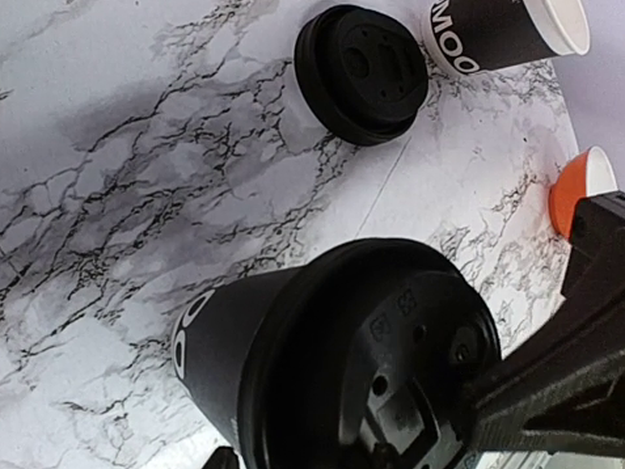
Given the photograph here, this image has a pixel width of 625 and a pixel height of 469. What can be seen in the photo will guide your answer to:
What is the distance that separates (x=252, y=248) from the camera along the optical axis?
0.22 meters

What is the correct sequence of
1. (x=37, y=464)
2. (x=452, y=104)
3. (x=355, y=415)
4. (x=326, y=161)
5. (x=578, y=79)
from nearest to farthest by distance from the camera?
(x=355, y=415), (x=37, y=464), (x=326, y=161), (x=452, y=104), (x=578, y=79)

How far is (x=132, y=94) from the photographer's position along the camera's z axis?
18.5cm

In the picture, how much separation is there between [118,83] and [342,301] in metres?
0.15

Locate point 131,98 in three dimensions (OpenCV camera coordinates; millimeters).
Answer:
(-82, -62, 184)

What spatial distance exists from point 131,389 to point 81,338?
0.03 m

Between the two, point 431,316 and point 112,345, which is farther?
point 112,345

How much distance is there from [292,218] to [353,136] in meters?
0.06

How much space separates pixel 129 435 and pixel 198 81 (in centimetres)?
17.0

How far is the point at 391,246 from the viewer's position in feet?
0.38

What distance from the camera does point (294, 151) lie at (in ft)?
0.77

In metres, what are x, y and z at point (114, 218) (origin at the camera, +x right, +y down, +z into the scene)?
(-0.085, -0.007, 0.177)

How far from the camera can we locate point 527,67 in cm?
42.2

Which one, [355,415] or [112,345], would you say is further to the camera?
[112,345]

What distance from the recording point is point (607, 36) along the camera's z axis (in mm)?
443

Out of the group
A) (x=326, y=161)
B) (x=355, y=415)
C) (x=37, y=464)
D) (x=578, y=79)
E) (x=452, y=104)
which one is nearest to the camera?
(x=355, y=415)

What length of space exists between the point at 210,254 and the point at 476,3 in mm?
239

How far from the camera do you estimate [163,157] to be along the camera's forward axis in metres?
0.19

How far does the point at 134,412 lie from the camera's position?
0.17 m

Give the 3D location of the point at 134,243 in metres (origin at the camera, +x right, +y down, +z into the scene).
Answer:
(-0.077, 0.004, 0.182)

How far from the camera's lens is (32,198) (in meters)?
0.16

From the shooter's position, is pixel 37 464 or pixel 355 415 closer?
pixel 355 415

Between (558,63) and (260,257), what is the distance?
0.51 metres
